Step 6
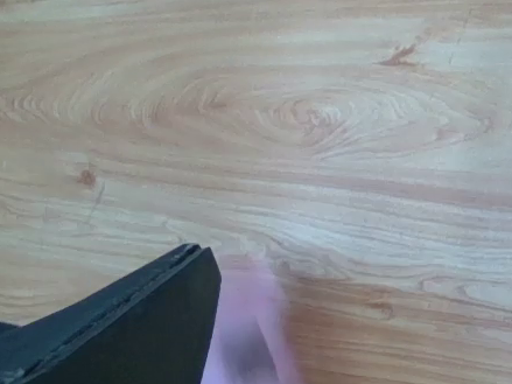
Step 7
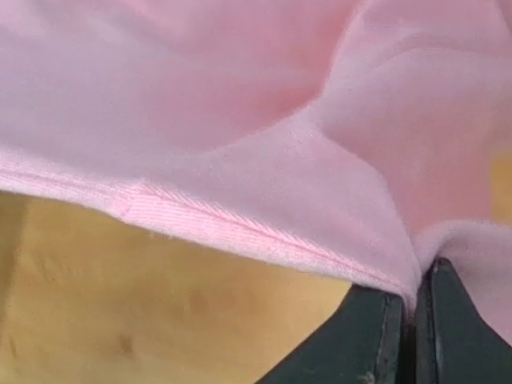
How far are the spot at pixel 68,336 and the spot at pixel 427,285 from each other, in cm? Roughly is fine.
Around 61 cm.
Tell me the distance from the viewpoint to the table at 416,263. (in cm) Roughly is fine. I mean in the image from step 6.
Around 42 cm.
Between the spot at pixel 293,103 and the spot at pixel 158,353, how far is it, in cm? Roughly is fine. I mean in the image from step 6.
Around 36 cm.
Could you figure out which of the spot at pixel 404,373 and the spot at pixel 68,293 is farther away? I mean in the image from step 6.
The spot at pixel 68,293.
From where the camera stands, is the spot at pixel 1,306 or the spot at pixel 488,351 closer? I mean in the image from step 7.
The spot at pixel 488,351.
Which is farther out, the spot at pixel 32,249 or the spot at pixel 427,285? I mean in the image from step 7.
The spot at pixel 32,249.
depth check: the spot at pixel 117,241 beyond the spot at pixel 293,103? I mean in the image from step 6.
Yes.
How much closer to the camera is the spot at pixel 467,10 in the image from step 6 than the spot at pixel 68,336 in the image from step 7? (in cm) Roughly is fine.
28 cm.
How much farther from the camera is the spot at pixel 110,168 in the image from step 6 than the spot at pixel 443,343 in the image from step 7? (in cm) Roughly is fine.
48 cm.
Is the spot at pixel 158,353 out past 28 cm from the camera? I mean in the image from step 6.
No.
